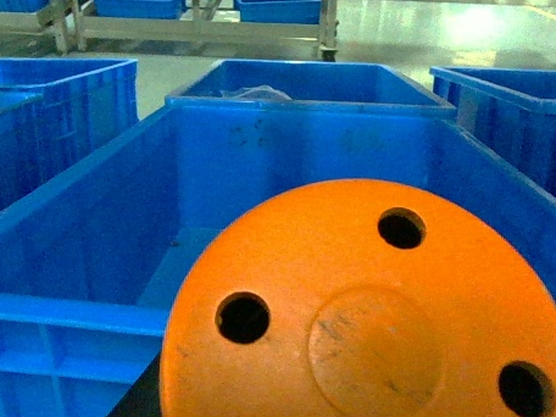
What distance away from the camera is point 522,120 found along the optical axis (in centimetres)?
61.7

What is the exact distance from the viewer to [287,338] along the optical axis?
0.229 ft

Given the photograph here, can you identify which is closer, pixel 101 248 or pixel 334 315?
pixel 334 315

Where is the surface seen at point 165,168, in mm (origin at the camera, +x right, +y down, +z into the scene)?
(-122, -42, 523)

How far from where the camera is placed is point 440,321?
7.0 cm

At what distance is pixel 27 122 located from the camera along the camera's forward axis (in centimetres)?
55.4

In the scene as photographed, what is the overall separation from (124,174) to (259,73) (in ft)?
2.084

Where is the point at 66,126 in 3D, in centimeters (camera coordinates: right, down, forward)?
(-30.4, -11.8, 69.1)

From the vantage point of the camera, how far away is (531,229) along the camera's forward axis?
0.325m

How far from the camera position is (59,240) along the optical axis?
29.0 cm

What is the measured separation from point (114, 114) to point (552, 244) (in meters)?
0.764

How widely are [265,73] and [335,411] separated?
962 mm

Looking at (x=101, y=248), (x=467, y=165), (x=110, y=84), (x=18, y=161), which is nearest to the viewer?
(x=101, y=248)

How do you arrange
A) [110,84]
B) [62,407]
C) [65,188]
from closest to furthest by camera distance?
[62,407] → [65,188] → [110,84]

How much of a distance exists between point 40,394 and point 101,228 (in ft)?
0.568

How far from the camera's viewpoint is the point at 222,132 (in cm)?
56.0

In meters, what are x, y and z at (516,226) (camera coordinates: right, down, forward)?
(0.165, 0.012, 0.345)

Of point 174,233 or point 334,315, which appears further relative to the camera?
point 174,233

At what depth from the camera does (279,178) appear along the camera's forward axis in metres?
0.578

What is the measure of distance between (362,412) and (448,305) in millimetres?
20

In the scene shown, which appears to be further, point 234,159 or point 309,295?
point 234,159

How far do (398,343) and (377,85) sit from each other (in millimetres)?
957

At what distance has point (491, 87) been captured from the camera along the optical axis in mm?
702
